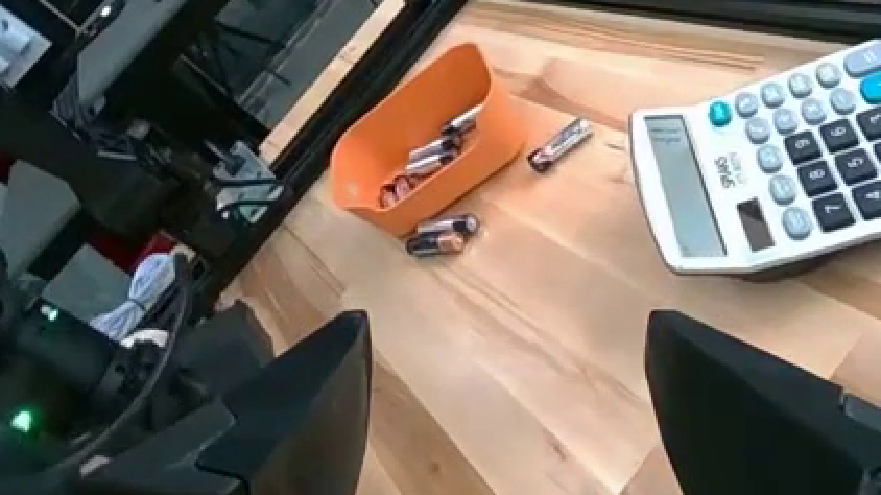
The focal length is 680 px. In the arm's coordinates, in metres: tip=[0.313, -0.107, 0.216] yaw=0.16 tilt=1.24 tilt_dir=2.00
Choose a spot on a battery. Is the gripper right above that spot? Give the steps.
Battery: at (575, 134)
Where the gripper would land: below the image
Offset right in the image ≈ -0.064 m
Offset up in the image ≈ 0.319 m
Image right, in the arm's axes = (cos(yaw), sin(yaw)) = (cos(0.16), sin(0.16)) = (0.987, 0.159)
Image up, in the arm's axes = (-sin(yaw), cos(yaw)) = (-0.159, 0.987)
Move = offset right × image right + offset up × image up = -0.064 × (0.987, 0.159) + 0.319 × (-0.159, 0.987) = (-0.114, 0.305) m
Target = tip + move = (0.313, -0.107) + (-0.114, 0.305) = (0.199, 0.198) m
Distance to move = √((-0.114)² + 0.305²) = 0.326 m
Lined up (within 0.02 m)? 0.326 ≥ 0.02, so no
